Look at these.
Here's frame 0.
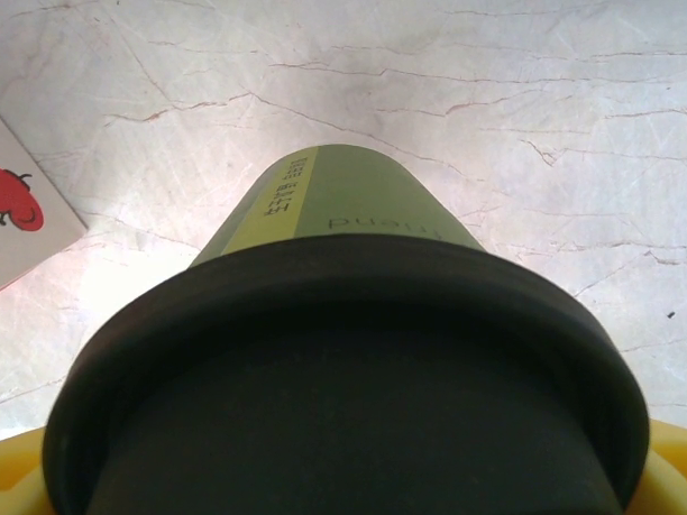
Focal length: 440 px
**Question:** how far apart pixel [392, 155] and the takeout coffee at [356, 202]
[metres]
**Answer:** 0.143 meters

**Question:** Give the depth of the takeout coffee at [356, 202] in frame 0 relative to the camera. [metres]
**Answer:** 0.076 meters

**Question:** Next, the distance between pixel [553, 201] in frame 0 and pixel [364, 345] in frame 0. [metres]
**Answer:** 0.203 meters

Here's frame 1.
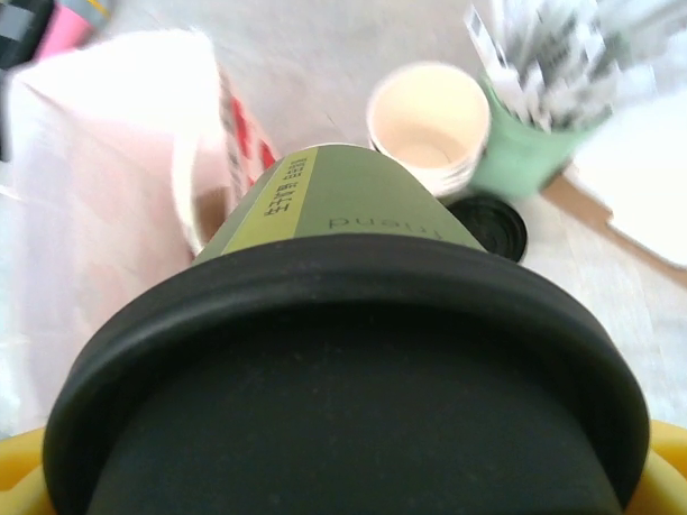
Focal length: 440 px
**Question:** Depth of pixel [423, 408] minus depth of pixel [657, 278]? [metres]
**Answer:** -0.391 meters

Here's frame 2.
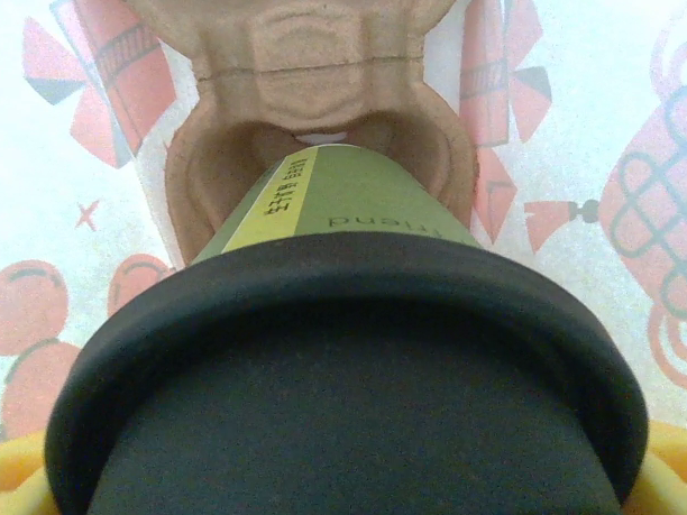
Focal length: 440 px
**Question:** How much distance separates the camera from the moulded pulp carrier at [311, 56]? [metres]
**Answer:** 0.147 meters

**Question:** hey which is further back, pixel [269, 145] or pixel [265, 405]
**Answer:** Pixel [269, 145]

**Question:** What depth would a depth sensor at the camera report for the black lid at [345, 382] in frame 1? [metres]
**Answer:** 0.047 meters

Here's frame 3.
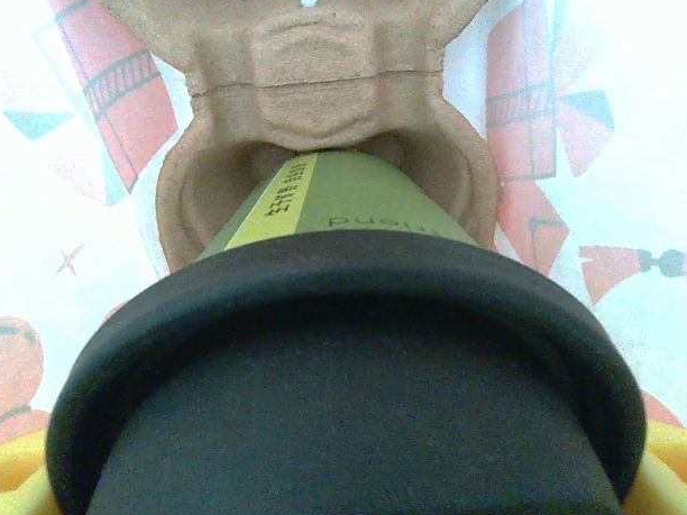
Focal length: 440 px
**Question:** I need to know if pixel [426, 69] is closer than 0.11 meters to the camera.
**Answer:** Nope

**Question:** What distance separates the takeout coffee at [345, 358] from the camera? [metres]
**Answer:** 0.051 meters

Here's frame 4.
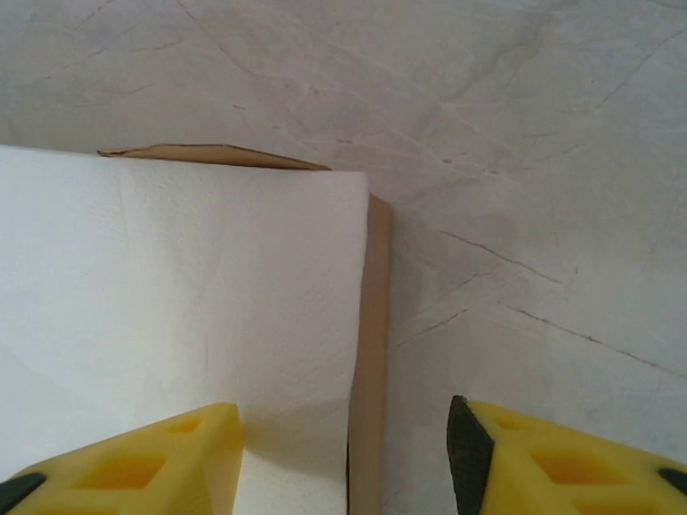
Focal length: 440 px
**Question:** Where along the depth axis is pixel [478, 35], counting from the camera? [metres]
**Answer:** 0.132 meters

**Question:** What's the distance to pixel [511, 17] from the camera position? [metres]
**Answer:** 0.130 meters

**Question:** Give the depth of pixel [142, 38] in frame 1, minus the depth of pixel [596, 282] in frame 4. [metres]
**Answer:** 0.111 meters

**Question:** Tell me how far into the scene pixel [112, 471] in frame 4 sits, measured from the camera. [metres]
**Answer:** 0.069 meters

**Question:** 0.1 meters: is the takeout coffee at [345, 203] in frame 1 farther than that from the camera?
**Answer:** Nope

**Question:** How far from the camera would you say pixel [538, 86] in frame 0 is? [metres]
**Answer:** 0.201 meters

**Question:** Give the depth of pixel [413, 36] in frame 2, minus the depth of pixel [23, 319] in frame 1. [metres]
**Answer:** -0.097 meters

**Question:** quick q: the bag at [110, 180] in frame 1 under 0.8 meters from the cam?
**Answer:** Yep

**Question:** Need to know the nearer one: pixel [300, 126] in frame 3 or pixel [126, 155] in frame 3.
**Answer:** Pixel [300, 126] in frame 3

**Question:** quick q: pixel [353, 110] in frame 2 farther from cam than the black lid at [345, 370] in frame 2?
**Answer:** Yep

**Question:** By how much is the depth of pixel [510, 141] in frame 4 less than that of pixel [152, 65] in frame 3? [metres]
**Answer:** 0.032 meters

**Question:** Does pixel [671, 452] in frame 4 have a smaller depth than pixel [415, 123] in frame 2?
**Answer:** Yep

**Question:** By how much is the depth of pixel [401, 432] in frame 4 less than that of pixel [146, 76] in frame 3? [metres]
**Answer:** 0.024 meters

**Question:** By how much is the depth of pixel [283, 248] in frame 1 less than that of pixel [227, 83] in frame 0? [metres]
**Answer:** 0.146 meters

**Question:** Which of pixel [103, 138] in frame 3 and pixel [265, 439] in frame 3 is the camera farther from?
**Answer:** Pixel [103, 138] in frame 3

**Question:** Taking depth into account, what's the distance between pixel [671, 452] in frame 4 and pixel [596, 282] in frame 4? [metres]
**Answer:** 0.050 meters

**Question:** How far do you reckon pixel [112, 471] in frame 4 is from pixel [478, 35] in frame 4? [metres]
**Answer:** 0.142 meters

